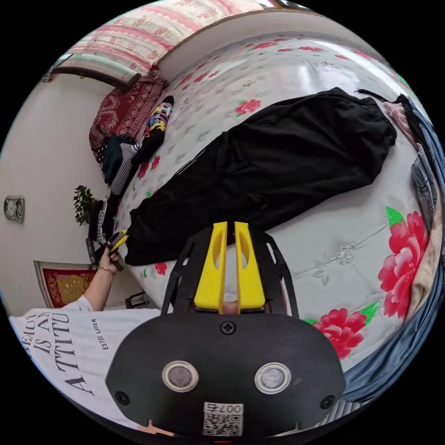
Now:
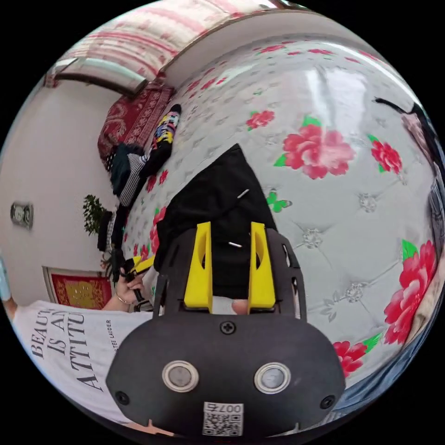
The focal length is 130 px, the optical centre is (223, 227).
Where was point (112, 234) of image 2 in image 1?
[103, 224]
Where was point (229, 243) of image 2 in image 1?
moved
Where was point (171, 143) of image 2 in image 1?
[163, 130]
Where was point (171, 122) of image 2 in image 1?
[163, 112]
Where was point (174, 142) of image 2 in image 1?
[166, 130]
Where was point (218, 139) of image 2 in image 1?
[210, 125]
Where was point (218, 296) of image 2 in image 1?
hidden
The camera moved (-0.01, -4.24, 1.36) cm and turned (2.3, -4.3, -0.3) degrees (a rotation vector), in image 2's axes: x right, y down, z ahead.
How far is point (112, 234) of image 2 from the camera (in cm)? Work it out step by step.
Match in image 1: (103, 224)
Lens distortion: too large to triangulate
Estimated depth ≈ 72.2 cm
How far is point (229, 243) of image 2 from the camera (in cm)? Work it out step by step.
Match in image 1: it moved, so can't triangulate
Estimated depth ≈ 22.5 cm
